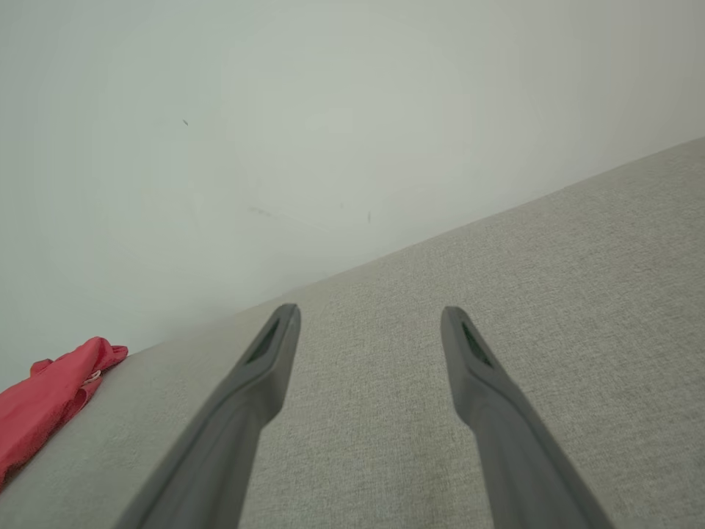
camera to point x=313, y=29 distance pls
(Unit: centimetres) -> 48.5 cm.
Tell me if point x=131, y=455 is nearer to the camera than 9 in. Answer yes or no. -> No.
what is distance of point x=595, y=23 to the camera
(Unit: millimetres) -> 438 mm.
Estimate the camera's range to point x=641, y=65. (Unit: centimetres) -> 44.9 cm.
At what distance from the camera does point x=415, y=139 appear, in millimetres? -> 529 mm.
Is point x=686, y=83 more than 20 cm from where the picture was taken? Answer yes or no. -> Yes.
